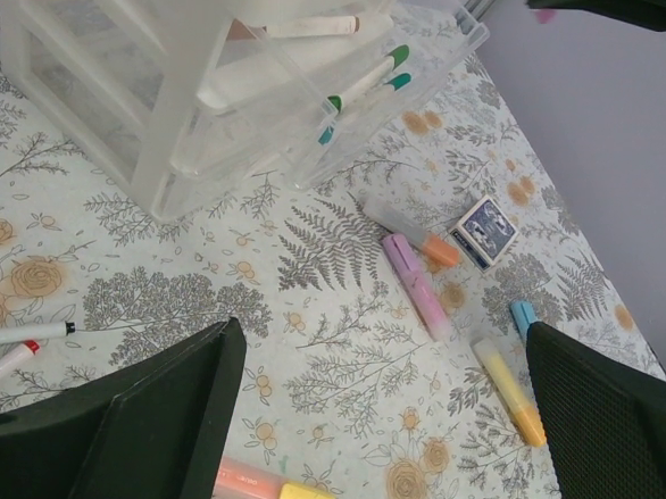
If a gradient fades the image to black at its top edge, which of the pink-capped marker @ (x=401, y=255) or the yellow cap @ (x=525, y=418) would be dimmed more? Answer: The pink-capped marker.
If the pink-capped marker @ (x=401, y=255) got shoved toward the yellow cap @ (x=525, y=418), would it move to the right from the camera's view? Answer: Yes.
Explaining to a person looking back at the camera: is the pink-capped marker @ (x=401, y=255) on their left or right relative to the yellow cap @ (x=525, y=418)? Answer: Right.
